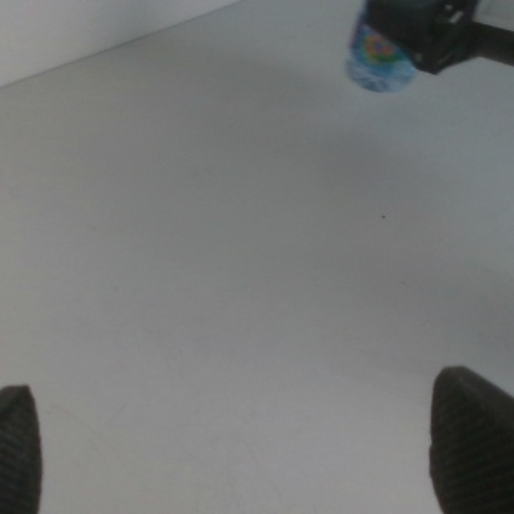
Operator: Tell me how the hand must move, in its own frame, to be at the bottle.
Robot: 122 millimeters right, 28 millimeters up, 423 millimeters forward.
